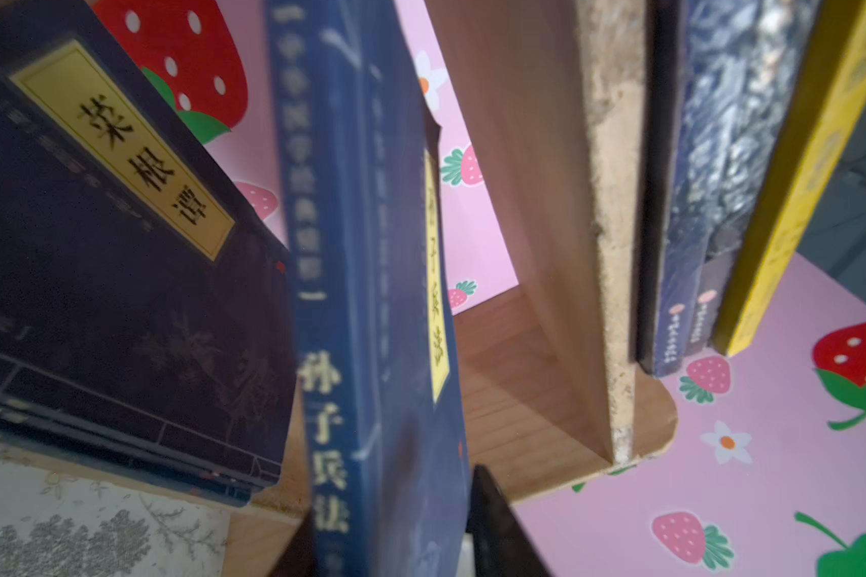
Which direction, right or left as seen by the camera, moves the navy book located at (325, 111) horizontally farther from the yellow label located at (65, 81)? right
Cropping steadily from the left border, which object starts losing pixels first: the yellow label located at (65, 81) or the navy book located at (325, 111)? the yellow label
